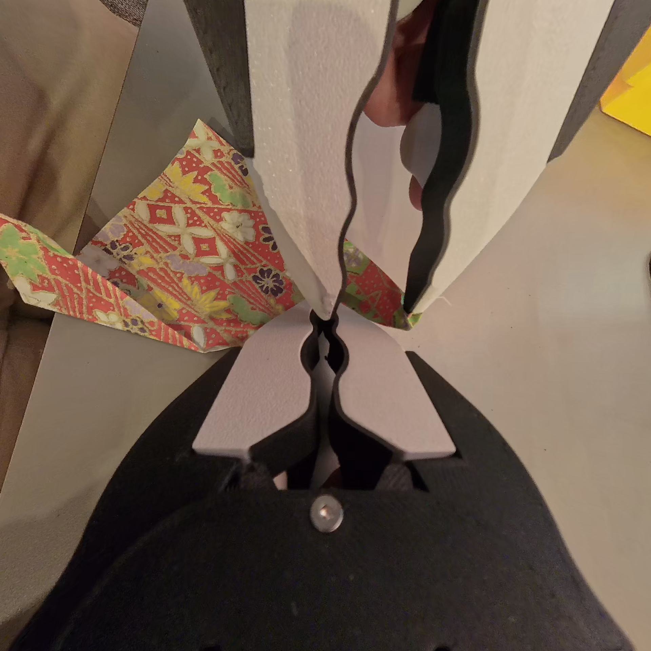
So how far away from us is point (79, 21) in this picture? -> about 0.157 m
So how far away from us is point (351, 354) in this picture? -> about 0.091 m
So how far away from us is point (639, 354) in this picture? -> about 0.216 m
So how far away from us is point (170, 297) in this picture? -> about 0.122 m
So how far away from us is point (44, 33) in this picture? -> about 0.146 m
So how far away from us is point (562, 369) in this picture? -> about 0.189 m
